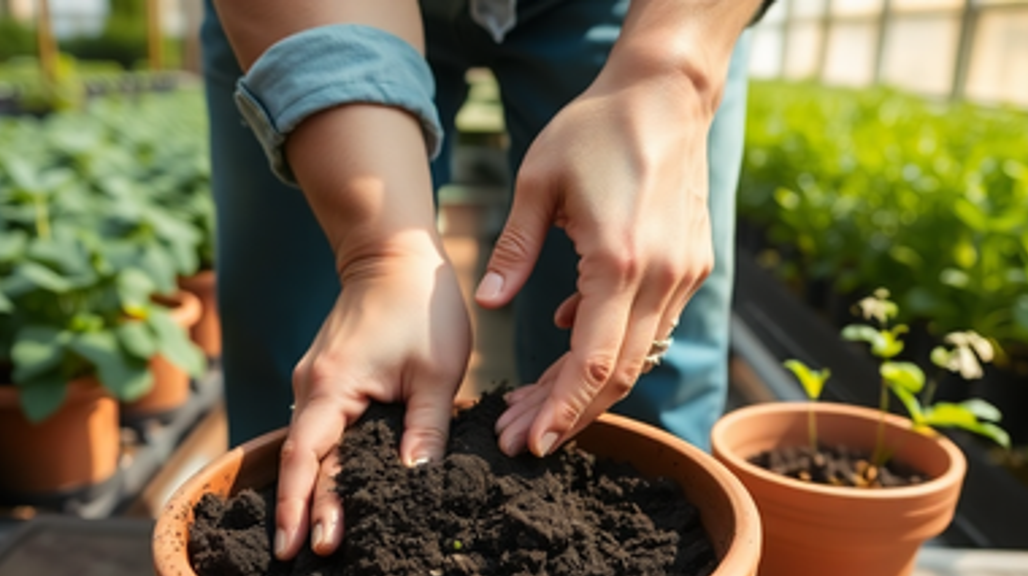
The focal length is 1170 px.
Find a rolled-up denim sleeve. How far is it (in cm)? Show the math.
Location: (334, 85)
Opposite edges: (236, 98), (428, 71)
Size in the image = √((428 − 236)² + (98 − 71)²) = 194 px
Physical size ≈ 11.3 cm
Depth = focal length × physical size / size in the image = 1170 × 11.3 / 194 = 68.1 cm
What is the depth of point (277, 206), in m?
0.914
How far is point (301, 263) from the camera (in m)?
0.927
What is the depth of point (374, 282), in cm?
64.7
